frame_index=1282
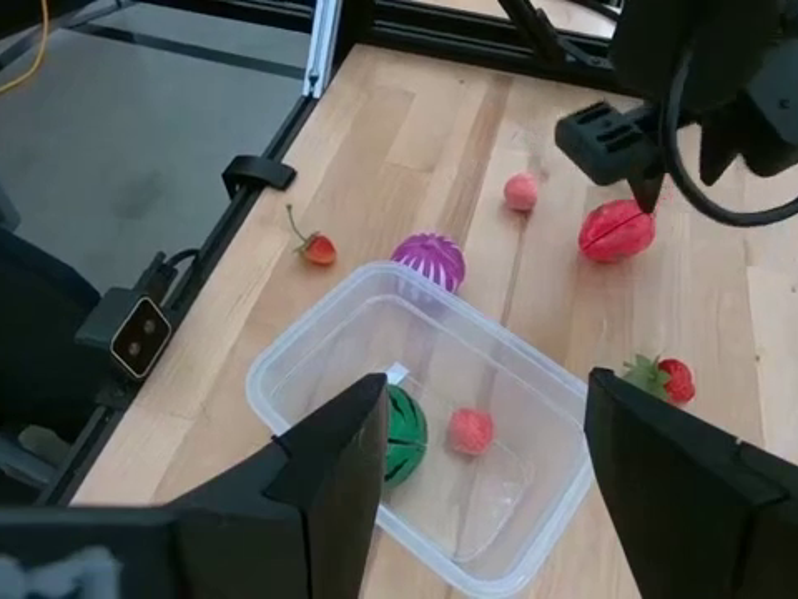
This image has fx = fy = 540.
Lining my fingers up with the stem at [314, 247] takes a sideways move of 10.0 centimetres left.
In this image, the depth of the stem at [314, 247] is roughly 41.0 centimetres.
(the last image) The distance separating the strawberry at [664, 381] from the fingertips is 28.4 centimetres.
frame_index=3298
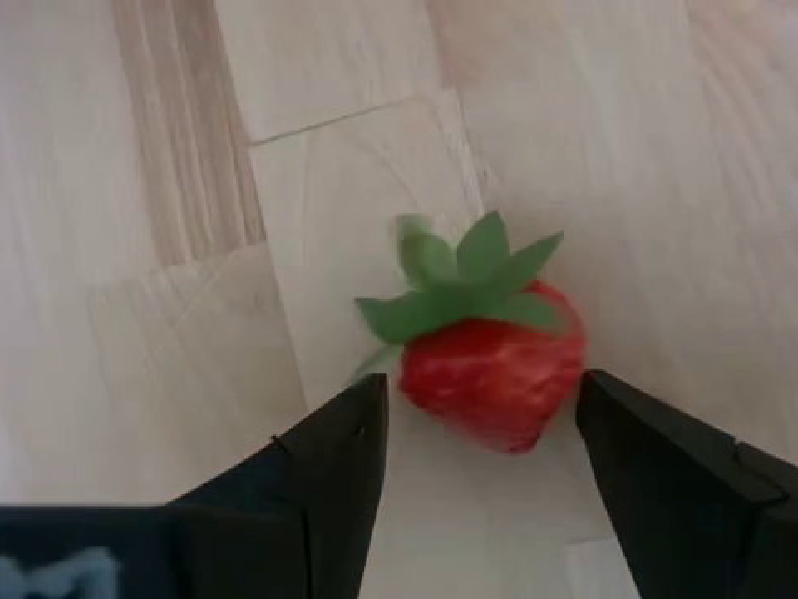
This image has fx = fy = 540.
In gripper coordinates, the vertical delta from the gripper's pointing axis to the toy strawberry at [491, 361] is 1.1 centimetres up.
